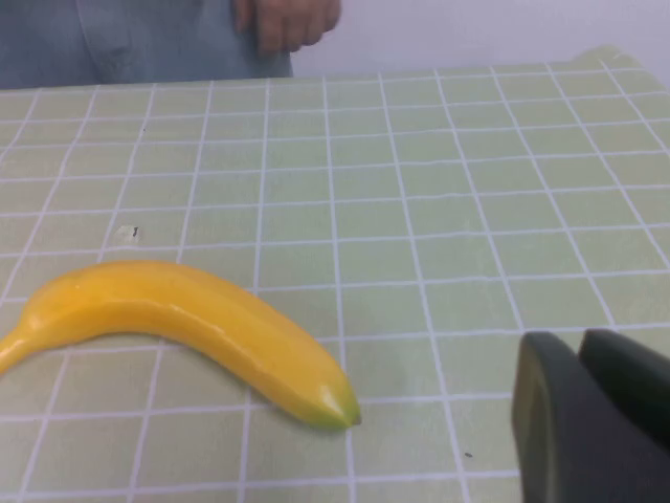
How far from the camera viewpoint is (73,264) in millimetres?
393

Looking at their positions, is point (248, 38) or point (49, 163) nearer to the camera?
point (49, 163)

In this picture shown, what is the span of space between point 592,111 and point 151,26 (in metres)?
0.382

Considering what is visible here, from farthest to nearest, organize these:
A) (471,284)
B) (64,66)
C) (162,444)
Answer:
1. (64,66)
2. (471,284)
3. (162,444)

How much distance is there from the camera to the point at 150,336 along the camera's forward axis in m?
0.349

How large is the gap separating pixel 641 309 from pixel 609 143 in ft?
0.564

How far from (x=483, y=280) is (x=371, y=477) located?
0.470 ft

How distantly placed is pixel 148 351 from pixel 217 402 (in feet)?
0.174

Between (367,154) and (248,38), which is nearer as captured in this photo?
(367,154)

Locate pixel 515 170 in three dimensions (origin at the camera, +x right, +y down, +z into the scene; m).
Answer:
(0.131, -0.068, 0.456)

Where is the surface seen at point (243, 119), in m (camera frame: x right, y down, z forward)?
(-0.072, -0.117, 0.515)

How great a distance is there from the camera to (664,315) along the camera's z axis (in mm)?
353

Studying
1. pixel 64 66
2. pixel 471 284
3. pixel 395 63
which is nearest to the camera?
pixel 471 284

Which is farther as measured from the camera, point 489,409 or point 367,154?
point 367,154

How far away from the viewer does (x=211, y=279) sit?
33.3 centimetres

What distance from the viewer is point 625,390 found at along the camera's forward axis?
0.308 feet

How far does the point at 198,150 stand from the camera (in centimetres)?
48.4

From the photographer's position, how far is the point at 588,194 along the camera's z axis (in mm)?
435

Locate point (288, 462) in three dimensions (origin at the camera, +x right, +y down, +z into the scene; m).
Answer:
(-0.020, 0.090, 0.292)

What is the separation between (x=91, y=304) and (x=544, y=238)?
0.887 ft

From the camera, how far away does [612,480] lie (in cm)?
7.0

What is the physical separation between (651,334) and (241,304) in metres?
0.219

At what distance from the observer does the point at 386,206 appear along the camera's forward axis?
0.429 m
